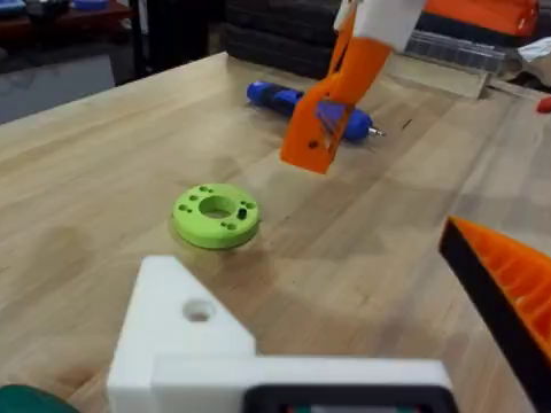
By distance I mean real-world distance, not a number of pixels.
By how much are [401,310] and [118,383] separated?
32.8 cm

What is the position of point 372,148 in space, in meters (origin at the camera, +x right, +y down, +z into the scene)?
(0.138, -0.083, 0.606)

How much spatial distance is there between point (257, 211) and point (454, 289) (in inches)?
7.96

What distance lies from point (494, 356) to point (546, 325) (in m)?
0.27

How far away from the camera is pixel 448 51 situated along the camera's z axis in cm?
77.8

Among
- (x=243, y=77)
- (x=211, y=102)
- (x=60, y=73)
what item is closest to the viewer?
(x=211, y=102)

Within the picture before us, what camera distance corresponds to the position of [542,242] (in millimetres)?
474

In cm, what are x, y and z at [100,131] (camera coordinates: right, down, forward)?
(-24.4, -10.5, 57.1)

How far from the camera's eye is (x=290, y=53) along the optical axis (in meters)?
0.79

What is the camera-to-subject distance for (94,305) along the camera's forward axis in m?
0.34

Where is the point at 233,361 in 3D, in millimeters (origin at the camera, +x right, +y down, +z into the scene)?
(-9, 33, 87)

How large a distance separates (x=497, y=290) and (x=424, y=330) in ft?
0.80

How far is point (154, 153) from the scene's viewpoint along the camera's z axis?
54.1 centimetres

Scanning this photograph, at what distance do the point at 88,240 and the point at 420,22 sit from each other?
2.317 ft

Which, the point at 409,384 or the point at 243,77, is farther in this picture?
the point at 243,77

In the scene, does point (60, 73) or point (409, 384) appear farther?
point (60, 73)

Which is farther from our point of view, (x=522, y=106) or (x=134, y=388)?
(x=522, y=106)

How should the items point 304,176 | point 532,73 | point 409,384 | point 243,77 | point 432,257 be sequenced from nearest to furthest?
1. point 409,384
2. point 432,257
3. point 304,176
4. point 243,77
5. point 532,73

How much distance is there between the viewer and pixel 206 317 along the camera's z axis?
10.9cm

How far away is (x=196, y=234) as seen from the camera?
1.313 ft

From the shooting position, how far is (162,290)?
0.367ft

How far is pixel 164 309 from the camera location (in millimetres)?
105

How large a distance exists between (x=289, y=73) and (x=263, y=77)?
59mm
